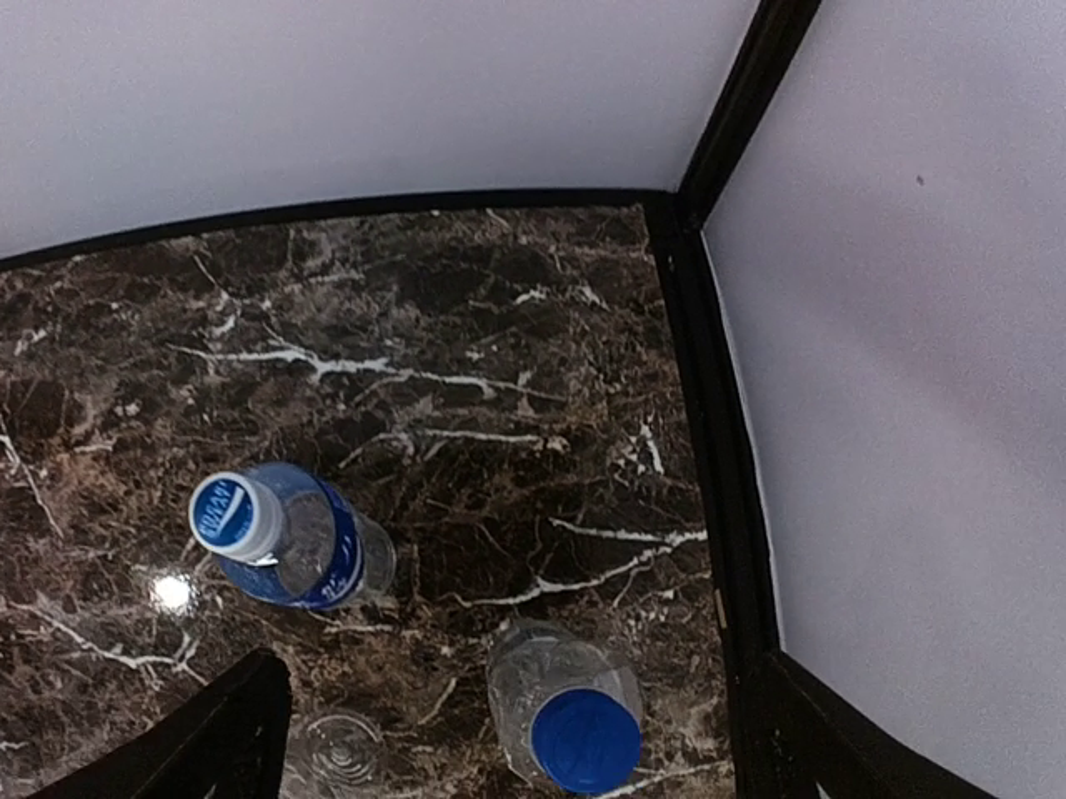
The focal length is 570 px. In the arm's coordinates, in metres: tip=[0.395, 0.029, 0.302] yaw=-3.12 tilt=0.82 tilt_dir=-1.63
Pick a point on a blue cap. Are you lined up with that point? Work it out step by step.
Blue cap: at (587, 736)
Spot straight below the gripper: (488, 634)
Gap right in the image ≈ 0.024 m
Gap up in the image ≈ -0.023 m
Image right, in the arm's axes = (cos(yaw), sin(yaw)) = (cos(-3.12), sin(-3.12)) = (-1.000, -0.022)
Image up, in the arm's axes = (-sin(yaw), cos(yaw)) = (0.022, -1.000)
Move = gap right × image right + gap up × image up = 0.024 × (-1.000, -0.022) + (-0.023) × (0.022, -1.000) = (-0.025, 0.022) m
New position = tip + move = (0.395, 0.029) + (-0.025, 0.022) = (0.370, 0.051) m
Distance to move = √((-0.025)² + 0.022²) = 0.033 m
Lined up (within 0.02 m)? 0.033 ≥ 0.02, so no
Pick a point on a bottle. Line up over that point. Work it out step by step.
Bottle: at (563, 698)
Spot straight below the gripper: (488, 634)
Gap right in the image ≈ 0.018 m
Gap up in the image ≈ -0.011 m
Image right, in the arm's axes = (cos(yaw), sin(yaw)) = (cos(-3.12), sin(-3.12)) = (-1.000, -0.022)
Image up, in the arm's axes = (-sin(yaw), cos(yaw)) = (0.022, -1.000)
Move = gap right × image right + gap up × image up = 0.018 × (-1.000, -0.022) + (-0.011) × (0.022, -1.000) = (-0.018, 0.011) m
New position = tip + move = (0.395, 0.029) + (-0.018, 0.011) = (0.377, 0.040) m
Distance to move = √((-0.018)² + 0.011²) = 0.021 m
Already lined up (within 0.02 m)? 0.021 ≥ 0.02, so no
